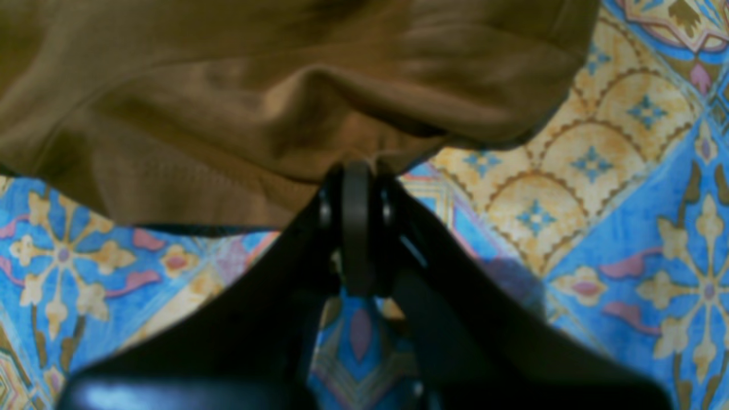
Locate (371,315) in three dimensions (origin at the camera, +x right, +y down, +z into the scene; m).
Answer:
(0.002, 0.041, 0.118)

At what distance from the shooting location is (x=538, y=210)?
0.12 metres

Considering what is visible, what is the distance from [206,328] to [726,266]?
0.542ft

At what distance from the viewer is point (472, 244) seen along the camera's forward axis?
119 millimetres

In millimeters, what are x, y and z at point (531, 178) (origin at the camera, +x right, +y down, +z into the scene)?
(65, -11, 121)

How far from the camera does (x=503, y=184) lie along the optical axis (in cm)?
12.2

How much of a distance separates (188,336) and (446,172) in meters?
0.10

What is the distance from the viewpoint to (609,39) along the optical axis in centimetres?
12.3

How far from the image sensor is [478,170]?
0.403ft

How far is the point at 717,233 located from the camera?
0.11m

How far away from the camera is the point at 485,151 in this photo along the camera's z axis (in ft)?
0.40

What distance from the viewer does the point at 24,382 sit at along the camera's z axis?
12.2cm

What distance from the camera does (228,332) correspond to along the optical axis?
0.175 feet

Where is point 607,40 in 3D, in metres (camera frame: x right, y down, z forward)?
(0.097, -0.066, 0.123)
